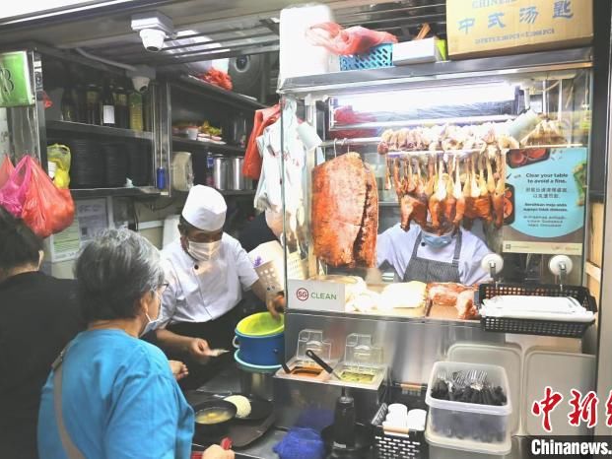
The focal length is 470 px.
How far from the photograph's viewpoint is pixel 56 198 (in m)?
2.69

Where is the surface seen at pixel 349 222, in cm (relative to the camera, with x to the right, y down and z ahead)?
(21, -4, 221)

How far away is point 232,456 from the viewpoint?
5.27ft

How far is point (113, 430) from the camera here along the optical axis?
4.06 ft

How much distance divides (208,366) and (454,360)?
4.98ft

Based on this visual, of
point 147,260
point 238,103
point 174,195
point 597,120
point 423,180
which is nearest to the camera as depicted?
point 147,260

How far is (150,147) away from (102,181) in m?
0.62

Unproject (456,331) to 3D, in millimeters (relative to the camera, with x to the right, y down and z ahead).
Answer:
(580, 392, 1792)

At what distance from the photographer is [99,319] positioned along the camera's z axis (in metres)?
1.37

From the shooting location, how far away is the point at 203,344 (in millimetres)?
2502

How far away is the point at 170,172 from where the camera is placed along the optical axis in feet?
13.0

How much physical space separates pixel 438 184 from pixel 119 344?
4.70 ft

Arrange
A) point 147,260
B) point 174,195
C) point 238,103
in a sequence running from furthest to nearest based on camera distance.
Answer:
1. point 238,103
2. point 174,195
3. point 147,260

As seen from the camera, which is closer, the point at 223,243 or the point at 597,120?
the point at 597,120

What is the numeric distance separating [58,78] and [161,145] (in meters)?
0.86

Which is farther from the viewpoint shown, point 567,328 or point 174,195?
point 174,195

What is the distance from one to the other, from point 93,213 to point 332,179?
223 cm

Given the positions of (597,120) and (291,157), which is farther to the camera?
(291,157)

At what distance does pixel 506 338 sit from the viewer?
1.71 m

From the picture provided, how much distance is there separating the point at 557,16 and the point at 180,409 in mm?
1770

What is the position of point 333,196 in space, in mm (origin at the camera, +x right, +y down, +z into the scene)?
(131, -157, 2223)

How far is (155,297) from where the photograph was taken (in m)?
1.45

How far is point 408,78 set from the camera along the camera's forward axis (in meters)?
1.80
